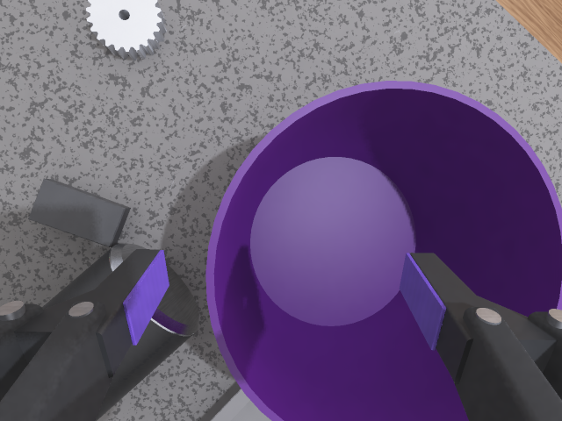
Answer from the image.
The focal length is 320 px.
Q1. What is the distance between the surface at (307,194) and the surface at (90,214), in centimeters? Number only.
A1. 15.4

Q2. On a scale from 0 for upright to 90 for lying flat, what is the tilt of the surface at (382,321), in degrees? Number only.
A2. 23

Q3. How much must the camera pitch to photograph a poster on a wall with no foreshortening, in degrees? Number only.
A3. 83

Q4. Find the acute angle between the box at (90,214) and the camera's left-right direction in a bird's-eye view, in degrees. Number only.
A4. 21

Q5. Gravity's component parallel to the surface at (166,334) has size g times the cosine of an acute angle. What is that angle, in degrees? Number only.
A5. 54

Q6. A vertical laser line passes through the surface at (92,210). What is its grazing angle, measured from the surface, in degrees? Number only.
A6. 90

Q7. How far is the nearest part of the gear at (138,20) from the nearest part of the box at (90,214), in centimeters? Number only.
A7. 9.8

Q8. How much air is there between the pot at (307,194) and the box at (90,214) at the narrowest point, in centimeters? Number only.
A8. 7.7

